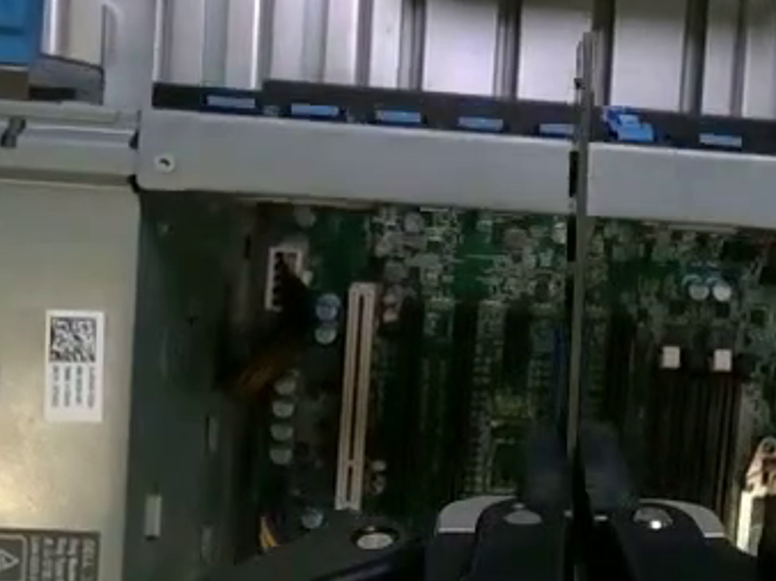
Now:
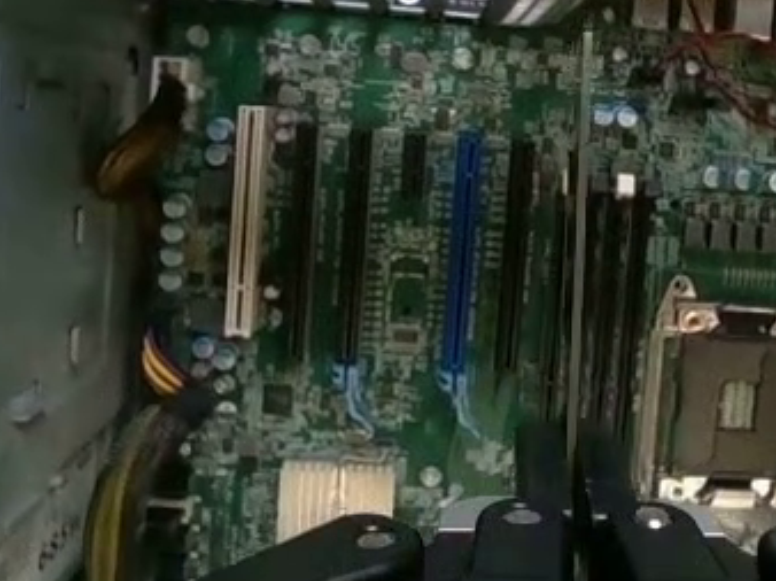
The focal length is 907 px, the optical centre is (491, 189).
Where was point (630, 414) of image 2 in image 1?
hidden
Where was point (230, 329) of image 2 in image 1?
[340, 503]
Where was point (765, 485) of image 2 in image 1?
out of view
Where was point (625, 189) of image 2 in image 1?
[722, 364]
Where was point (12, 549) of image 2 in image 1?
out of view
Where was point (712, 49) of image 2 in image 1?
out of view
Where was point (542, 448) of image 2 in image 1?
on the gripper
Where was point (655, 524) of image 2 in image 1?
on the gripper
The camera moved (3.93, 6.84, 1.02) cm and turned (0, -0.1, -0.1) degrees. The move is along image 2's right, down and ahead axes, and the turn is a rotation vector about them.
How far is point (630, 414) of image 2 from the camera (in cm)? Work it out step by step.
In image 1: hidden, so can't triangulate
Depth by eye ≈ 36.2 cm
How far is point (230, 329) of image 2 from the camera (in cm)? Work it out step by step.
In image 1: (340, 503)
Lens distortion: small
Without the rotation = (340, 503) rotated by (0, 0.1, 0.1) degrees = (341, 503)
Disparity in y = 503 - 329 = 174 px
Pixels from centre = 503 - 189 = 314 px
Depth = (focal length × move down - pixels from centre × move ahead) / disparity = (907 × 6.84 - 314 × 1.02) / 174 = (6203.88 - 320.28) / 174 = 5883.6 / 174 = 33.8 cm
